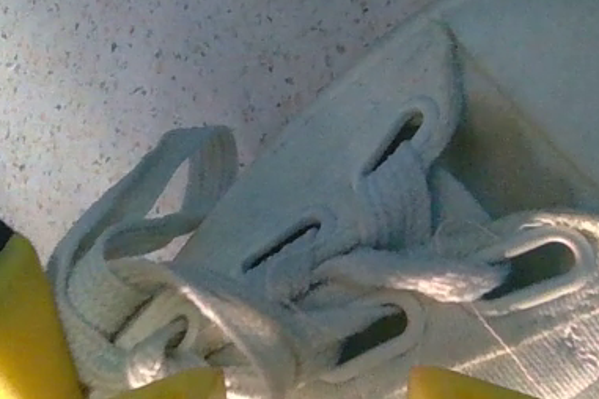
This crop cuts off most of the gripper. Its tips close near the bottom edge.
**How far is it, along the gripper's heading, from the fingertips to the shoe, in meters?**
0.027 metres

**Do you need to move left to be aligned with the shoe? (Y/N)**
N

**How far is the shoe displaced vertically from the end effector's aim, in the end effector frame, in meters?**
0.019 metres up

